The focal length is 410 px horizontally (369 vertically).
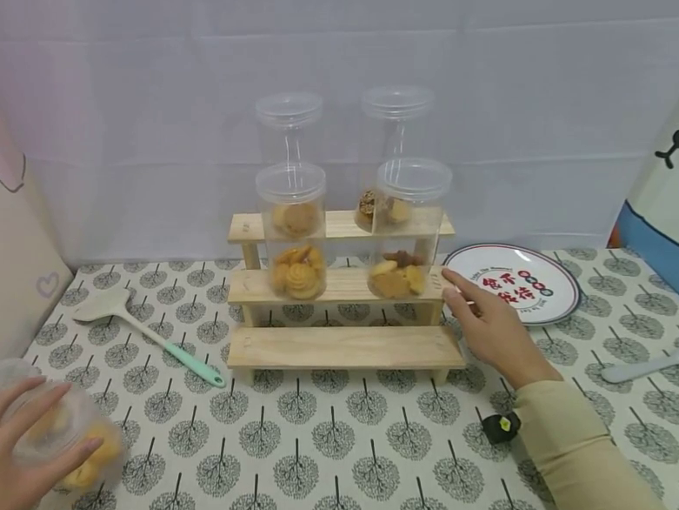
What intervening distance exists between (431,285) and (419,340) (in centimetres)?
7.9

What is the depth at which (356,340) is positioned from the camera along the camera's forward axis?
0.55 m

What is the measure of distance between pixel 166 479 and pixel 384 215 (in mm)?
428

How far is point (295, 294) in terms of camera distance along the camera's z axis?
518mm

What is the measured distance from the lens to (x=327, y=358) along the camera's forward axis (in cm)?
52.1

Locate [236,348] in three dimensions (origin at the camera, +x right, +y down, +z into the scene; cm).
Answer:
(-13.5, 13.6, 53.3)

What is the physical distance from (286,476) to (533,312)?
43.7 cm

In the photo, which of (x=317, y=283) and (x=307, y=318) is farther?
(x=307, y=318)

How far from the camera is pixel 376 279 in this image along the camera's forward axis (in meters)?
0.53

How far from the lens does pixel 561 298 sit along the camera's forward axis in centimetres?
68.5

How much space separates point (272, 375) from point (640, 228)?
0.66 m

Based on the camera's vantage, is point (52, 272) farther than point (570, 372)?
Yes

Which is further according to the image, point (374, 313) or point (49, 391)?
point (374, 313)

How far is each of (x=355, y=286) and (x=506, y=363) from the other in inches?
7.60

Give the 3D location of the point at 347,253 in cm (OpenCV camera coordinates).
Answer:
(1.3, -0.2, 78.3)

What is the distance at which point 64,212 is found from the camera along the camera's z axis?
0.66 meters

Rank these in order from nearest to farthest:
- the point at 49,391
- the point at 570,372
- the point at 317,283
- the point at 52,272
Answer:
the point at 49,391 < the point at 317,283 < the point at 570,372 < the point at 52,272

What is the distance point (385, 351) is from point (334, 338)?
0.07m

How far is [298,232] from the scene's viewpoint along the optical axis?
0.54 meters

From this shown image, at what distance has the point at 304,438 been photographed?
497 millimetres

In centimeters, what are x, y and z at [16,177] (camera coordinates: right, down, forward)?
(-51.9, -13.9, 60.0)

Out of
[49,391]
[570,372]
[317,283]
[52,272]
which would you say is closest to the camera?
[49,391]

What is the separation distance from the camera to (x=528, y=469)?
488 millimetres
